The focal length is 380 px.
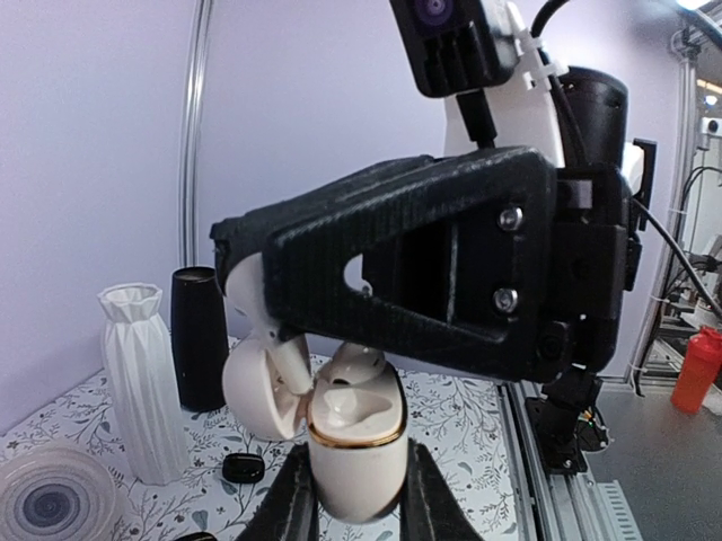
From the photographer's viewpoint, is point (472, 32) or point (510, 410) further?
point (510, 410)

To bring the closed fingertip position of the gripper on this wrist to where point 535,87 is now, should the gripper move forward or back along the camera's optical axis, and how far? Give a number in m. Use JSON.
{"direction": "forward", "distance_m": 0.026}

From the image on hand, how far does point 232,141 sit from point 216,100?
105mm

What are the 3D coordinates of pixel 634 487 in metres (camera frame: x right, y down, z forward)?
(0.396, 0.317, 0.387)

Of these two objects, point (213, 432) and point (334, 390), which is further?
point (213, 432)

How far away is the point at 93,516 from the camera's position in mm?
291

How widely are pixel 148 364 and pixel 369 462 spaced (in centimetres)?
35.1

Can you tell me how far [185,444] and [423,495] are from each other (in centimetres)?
44.2

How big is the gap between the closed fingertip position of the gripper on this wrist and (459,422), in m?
0.54

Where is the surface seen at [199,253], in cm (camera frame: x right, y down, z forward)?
(-36.7, -2.9, 84.2)

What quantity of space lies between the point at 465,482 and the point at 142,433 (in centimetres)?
39.9

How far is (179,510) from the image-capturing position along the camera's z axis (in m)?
0.35

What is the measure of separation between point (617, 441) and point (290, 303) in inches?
26.70

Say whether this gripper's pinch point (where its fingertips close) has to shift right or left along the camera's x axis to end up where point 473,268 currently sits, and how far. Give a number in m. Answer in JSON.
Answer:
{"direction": "right", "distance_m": 0.031}

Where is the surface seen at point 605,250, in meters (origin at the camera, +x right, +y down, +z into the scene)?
(0.071, -0.004, 0.094)

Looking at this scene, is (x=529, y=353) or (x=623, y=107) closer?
(x=529, y=353)

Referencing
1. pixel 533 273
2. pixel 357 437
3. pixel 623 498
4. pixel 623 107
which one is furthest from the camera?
pixel 623 498

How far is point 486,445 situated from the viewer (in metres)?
0.51

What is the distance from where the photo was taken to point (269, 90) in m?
0.72

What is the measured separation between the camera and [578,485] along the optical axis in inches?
16.24

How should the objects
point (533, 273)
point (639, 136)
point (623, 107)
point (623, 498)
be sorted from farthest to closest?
point (639, 136) > point (623, 498) > point (623, 107) > point (533, 273)

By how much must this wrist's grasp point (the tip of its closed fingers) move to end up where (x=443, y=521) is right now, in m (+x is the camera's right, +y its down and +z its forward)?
(0.015, -0.006, -0.036)

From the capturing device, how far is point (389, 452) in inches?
2.82

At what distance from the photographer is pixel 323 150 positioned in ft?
2.37

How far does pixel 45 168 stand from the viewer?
43.1 centimetres

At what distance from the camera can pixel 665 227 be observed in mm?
598

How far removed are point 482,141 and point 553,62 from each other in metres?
0.04
